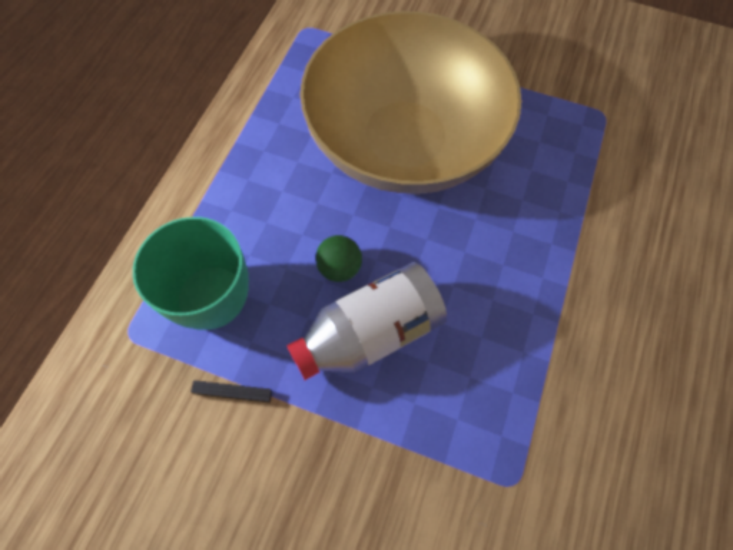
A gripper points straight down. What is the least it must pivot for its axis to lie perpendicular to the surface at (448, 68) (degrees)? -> 47°.
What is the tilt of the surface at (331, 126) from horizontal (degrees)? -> 42°.
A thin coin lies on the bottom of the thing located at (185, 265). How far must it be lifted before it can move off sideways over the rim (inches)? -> 2.6 inches.
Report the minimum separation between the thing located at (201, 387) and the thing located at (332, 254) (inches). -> 3.9 inches.
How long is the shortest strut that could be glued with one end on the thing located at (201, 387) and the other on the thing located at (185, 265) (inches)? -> 1.5 inches.
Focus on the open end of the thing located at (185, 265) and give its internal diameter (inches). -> 2.9 inches.
